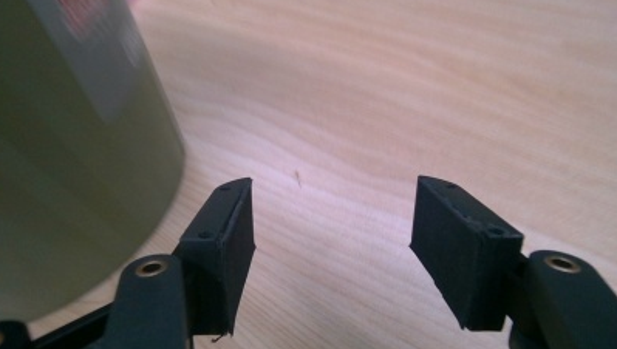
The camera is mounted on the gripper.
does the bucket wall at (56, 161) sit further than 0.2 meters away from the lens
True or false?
false
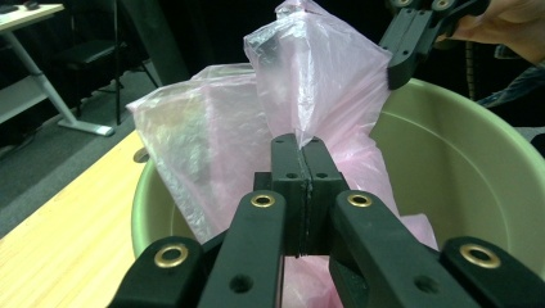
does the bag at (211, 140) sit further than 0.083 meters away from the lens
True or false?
true
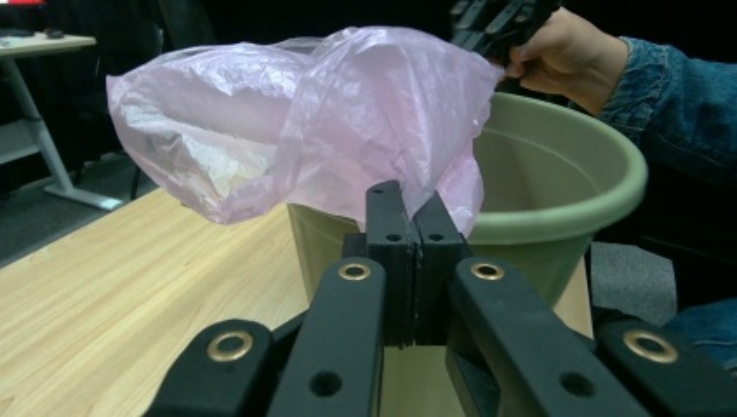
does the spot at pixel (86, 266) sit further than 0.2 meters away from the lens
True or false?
true
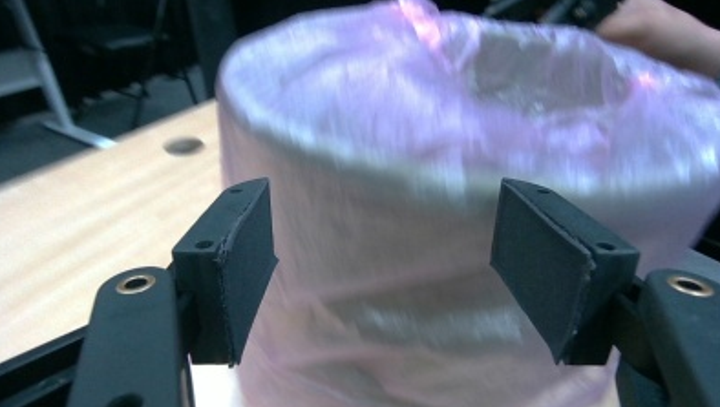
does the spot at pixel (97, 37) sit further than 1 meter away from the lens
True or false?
true
